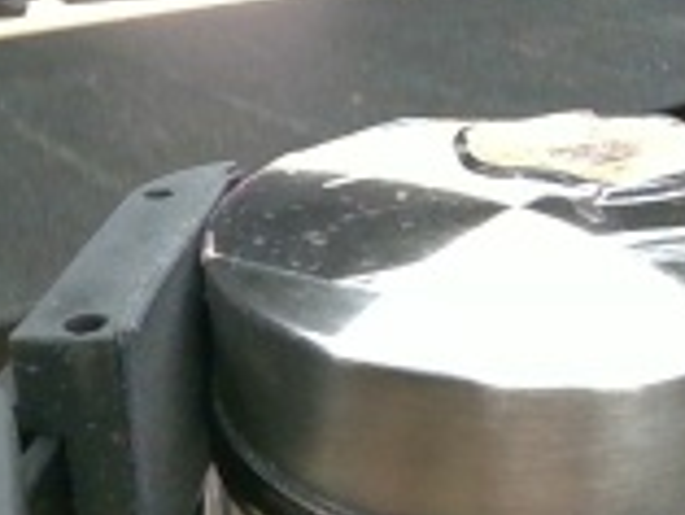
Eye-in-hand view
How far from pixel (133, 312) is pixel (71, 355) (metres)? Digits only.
0.006
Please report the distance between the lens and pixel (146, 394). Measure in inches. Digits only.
3.0
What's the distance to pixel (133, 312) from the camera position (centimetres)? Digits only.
7.6
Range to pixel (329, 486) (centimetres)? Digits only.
7.5
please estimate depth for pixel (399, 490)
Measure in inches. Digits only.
2.8
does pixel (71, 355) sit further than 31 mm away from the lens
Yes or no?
Yes
